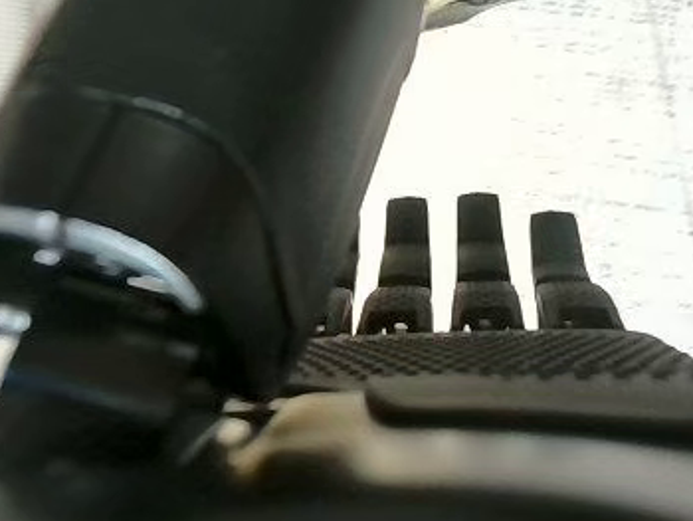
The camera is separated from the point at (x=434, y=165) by 614 millimetres.
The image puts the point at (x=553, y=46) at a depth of 537 millimetres.
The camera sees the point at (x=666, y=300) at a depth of 595 millimetres.
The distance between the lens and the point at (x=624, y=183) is 564 millimetres.
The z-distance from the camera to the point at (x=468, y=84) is 573 millimetres.
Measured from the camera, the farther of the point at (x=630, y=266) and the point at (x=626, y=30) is the point at (x=630, y=266).
